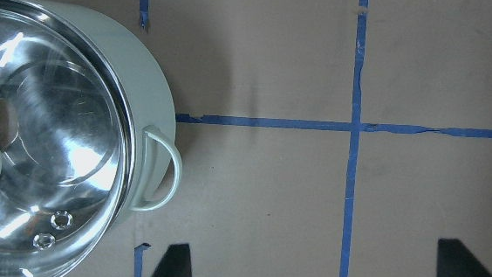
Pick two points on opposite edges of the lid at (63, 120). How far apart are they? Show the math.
Real span ≈ 21.0 cm
Edges: (63, 23), (63, 274)
Span in pixels = 274 − 23 = 251 px
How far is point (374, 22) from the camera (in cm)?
44.7
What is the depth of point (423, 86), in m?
0.454
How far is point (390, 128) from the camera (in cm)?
46.0
